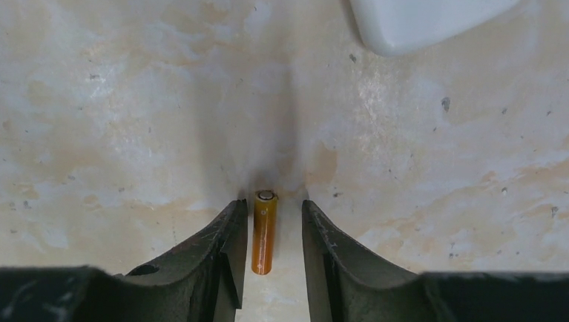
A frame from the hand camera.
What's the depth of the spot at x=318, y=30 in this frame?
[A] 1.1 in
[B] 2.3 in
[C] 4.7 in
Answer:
C
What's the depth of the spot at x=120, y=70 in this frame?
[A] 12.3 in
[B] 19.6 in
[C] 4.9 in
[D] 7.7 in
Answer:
C
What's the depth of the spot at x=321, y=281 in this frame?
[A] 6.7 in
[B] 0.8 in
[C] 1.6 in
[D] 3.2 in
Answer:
D
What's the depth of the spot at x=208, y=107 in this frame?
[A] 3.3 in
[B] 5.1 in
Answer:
B
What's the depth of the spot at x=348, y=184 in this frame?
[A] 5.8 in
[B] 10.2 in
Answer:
A
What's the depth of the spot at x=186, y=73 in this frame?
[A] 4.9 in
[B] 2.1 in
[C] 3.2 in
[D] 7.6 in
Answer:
A
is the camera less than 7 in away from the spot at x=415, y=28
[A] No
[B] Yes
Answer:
B
